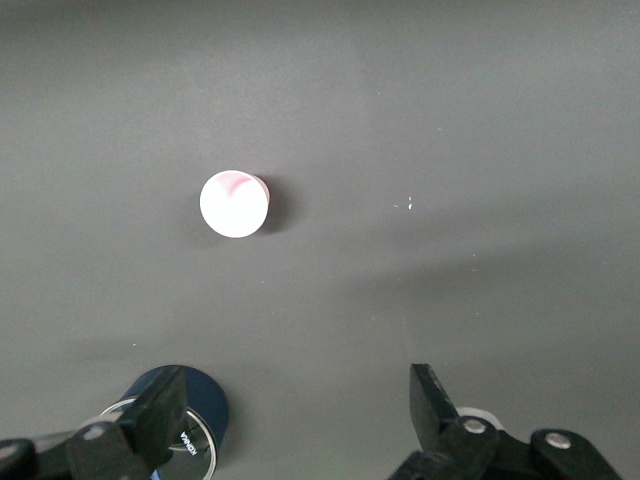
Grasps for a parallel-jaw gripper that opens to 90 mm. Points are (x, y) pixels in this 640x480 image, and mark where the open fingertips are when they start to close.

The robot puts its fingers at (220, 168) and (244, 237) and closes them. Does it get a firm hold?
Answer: Yes

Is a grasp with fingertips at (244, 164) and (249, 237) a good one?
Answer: Yes

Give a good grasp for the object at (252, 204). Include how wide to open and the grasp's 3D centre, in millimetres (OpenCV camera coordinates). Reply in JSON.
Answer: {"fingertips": [[221, 167], [259, 232]], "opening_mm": 90, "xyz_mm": [-100, -53, 473]}

